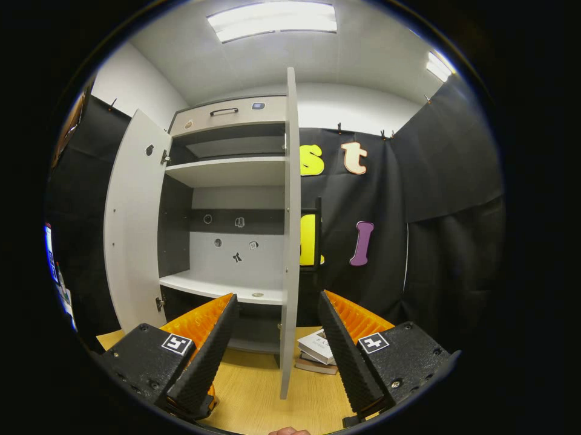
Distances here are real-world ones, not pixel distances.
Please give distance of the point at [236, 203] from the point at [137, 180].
0.441 metres
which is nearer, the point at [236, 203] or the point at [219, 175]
the point at [219, 175]
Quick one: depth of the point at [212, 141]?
0.614 metres
